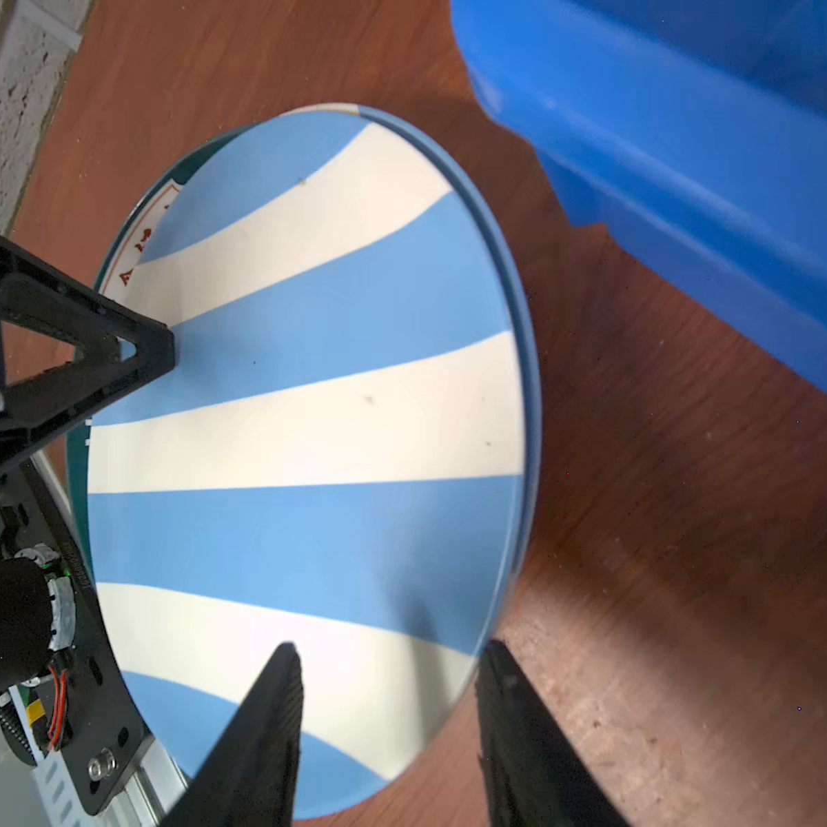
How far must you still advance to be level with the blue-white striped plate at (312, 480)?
5.1 centimetres

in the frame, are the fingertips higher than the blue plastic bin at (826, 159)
no

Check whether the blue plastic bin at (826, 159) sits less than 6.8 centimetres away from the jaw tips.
no

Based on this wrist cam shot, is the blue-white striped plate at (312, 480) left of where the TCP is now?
yes

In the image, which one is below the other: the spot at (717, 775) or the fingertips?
the spot at (717, 775)

